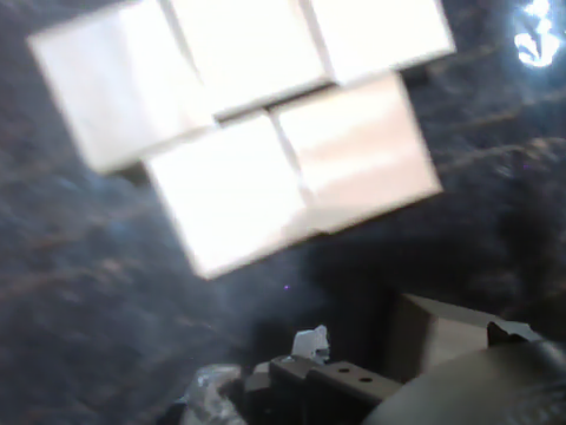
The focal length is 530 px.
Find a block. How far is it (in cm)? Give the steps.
Location: (122, 80)
Endpoints: (60, 111), (181, 51)
Size in the image = √((181 - 60)² + (111 - 51)²) = 135 px
Physical size ≈ 5.8 cm
Depth = focal length × physical size / size in the image = 530 × 5.8 / 135 = 22.8 cm
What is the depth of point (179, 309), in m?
0.299
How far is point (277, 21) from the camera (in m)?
0.239
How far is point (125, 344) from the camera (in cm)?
29.7
